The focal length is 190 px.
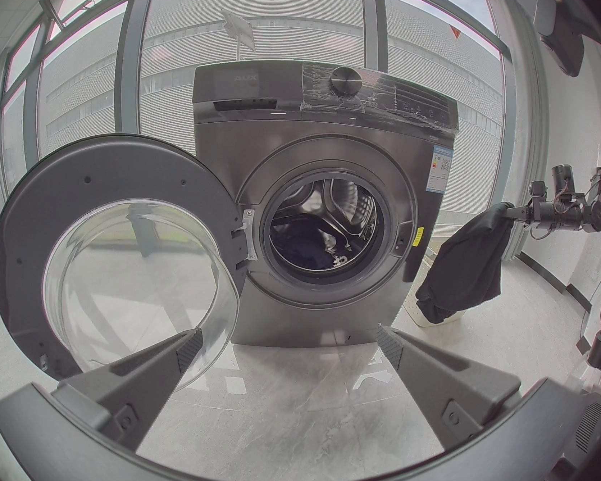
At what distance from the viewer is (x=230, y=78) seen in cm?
26.4

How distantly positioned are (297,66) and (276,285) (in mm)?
514

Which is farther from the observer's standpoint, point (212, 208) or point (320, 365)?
point (320, 365)

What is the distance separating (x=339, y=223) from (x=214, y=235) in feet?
1.52

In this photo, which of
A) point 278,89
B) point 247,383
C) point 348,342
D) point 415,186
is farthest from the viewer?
point 348,342

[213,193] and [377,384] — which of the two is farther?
[377,384]

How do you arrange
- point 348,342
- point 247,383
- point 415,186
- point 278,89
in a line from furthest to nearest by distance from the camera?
point 348,342 → point 247,383 → point 415,186 → point 278,89

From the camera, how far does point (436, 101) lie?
11.95 inches

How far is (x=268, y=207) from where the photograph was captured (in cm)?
40.3

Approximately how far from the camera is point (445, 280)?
0.40 meters

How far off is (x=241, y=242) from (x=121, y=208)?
0.769ft

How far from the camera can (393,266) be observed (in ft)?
1.65

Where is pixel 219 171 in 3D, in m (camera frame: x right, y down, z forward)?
(-0.167, -0.143, 0.353)

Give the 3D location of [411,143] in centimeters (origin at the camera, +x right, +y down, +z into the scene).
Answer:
(24.5, -20.8, 34.8)

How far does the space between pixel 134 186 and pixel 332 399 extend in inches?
28.73

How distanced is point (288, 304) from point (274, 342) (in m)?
0.21

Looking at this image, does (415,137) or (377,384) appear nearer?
(415,137)

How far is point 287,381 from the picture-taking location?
0.54 metres

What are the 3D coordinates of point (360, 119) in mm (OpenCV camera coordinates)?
(121, -236, 320)

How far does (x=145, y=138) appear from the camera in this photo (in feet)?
0.59

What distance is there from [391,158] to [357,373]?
0.68 m

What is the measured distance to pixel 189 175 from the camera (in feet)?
0.79

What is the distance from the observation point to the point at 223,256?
34.8cm
